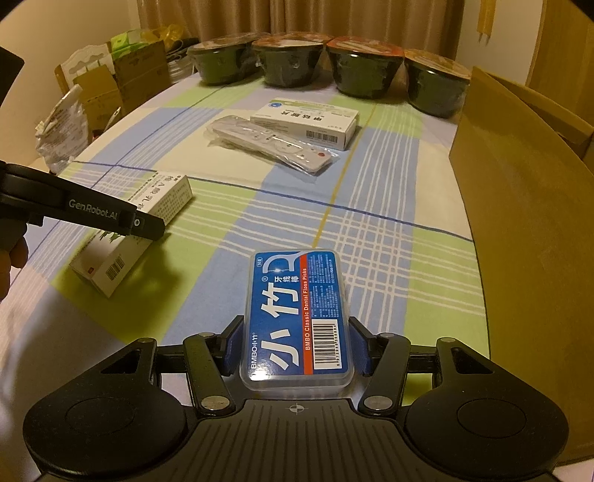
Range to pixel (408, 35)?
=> About 35.6 in.
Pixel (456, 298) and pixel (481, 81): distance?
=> About 8.0 in.
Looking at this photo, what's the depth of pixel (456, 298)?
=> About 6.9 in.
